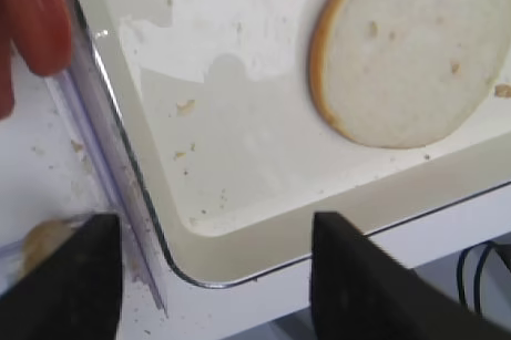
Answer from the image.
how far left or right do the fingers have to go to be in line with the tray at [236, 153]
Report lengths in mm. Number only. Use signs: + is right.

+11

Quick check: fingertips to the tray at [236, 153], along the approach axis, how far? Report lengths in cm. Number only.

12.4

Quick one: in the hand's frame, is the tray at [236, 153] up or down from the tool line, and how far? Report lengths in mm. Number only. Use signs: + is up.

-32

